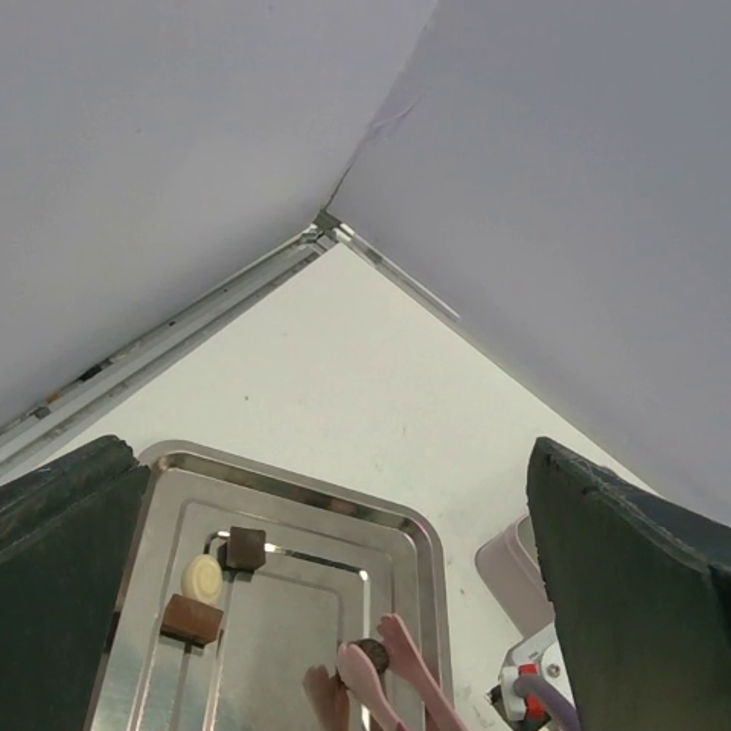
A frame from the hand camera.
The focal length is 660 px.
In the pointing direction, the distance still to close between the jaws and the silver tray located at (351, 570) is 0.13 meters.
